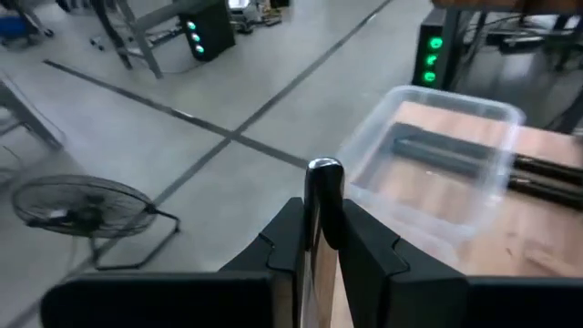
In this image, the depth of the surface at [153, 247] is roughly one hundred sixty-one centimetres.
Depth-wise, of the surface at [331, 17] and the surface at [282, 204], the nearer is the surface at [282, 204].
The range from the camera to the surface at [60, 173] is two hundred fourteen centimetres.
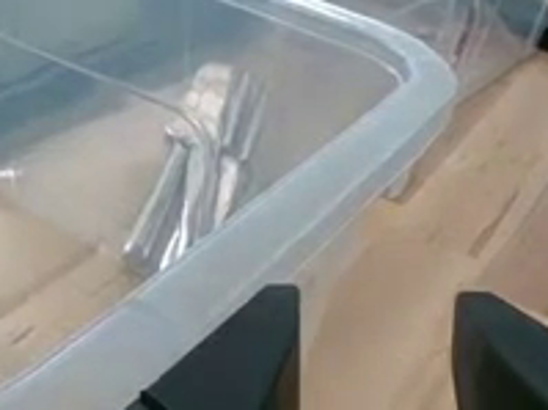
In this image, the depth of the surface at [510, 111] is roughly sixty centimetres.
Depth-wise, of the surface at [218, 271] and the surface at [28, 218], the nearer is the surface at [218, 271].
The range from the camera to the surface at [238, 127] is twenty-eight centimetres.
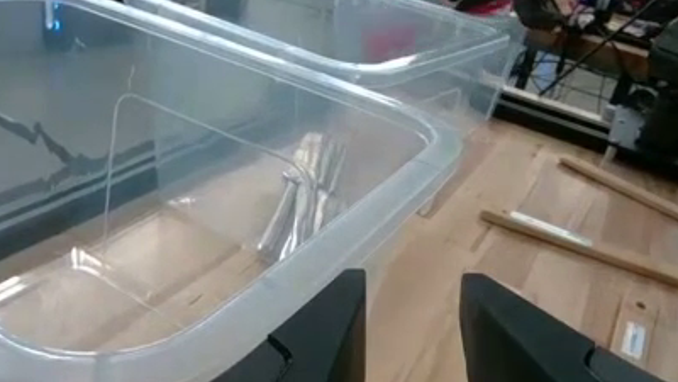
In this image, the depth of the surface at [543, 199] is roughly fifty-two centimetres.
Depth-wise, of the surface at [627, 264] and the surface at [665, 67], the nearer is the surface at [627, 264].
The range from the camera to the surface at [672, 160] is sixty-one centimetres.
